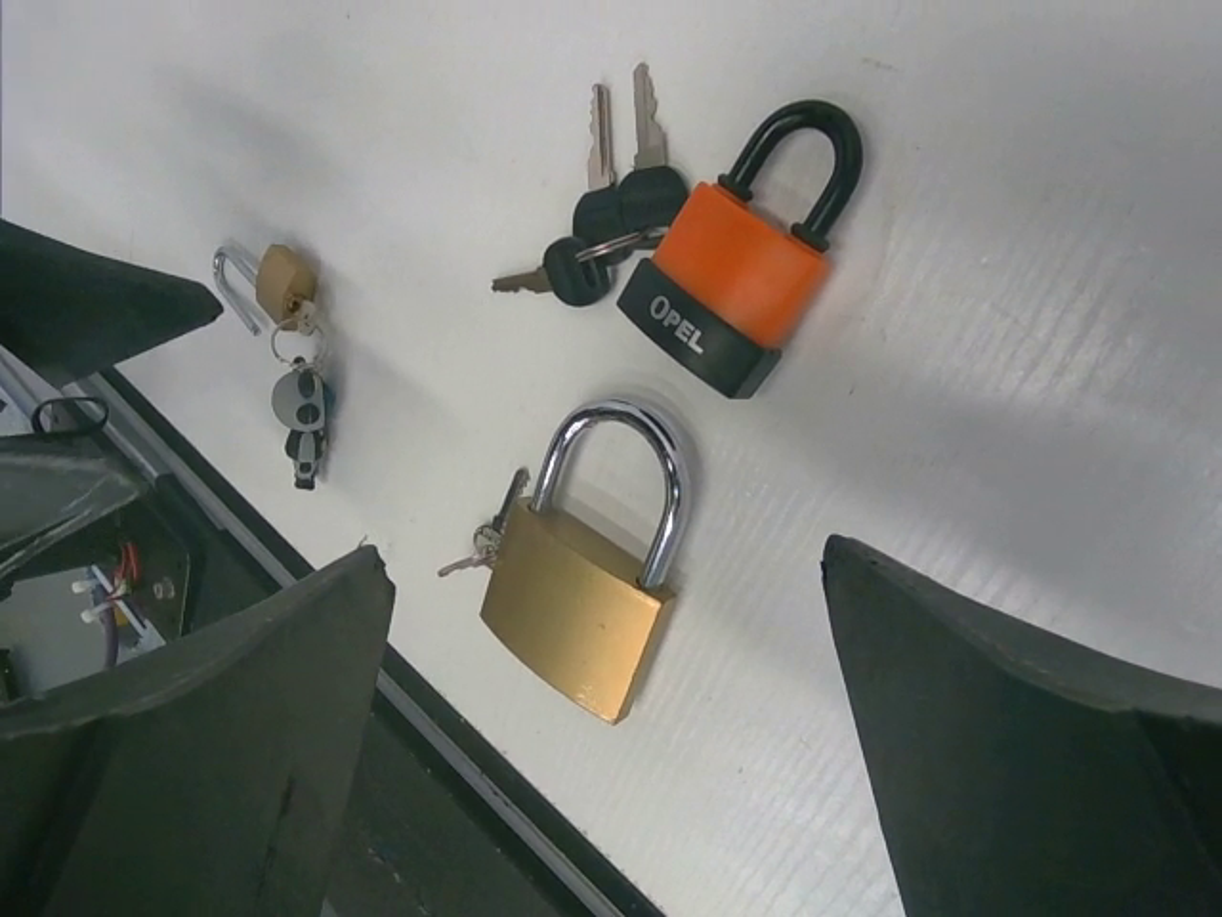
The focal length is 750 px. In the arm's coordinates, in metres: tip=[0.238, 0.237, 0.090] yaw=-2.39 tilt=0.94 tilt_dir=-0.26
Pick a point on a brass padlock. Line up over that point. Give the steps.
Brass padlock: pixel (575, 606)
Spot straight below the gripper: (774, 498)
Error right in the picture ≈ -0.063 m
Error up in the picture ≈ -0.040 m
Picture right, in the arm's axes = (cos(yaw), sin(yaw)) = (cos(-2.39), sin(-2.39)) = (-0.731, -0.683)
Picture up, in the arm's axes = (-sin(yaw), cos(yaw)) = (0.683, -0.731)
Move = error right × picture right + error up × picture up = -0.063 × (-0.731, -0.683) + (-0.040) × (0.683, -0.731) = (0.019, 0.072) m
Target = tip + move = (0.238, 0.237) + (0.019, 0.072) = (0.257, 0.309) m
Length of the move = √(0.019² + 0.072²) = 0.074 m
Already lined up (within 0.02 m)? 0.074 ≥ 0.02, so no
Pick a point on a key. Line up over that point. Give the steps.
Key: pixel (652, 190)
Spot straight below the gripper: (774, 498)
Error right in the picture ≈ -0.036 m
Error up in the picture ≈ 0.088 m
Picture right, in the arm's axes = (cos(yaw), sin(yaw)) = (cos(-2.39), sin(-2.39)) = (-0.731, -0.683)
Picture up, in the arm's axes = (-sin(yaw), cos(yaw)) = (0.683, -0.731)
Move = error right × picture right + error up × picture up = -0.036 × (-0.731, -0.683) + 0.088 × (0.683, -0.731) = (0.086, -0.040) m
Target = tip + move = (0.238, 0.237) + (0.086, -0.040) = (0.324, 0.197) m
Length of the move = √(0.086² + (-0.040)²) = 0.095 m
Already lined up (within 0.02 m)? 0.095 ≥ 0.02, so no
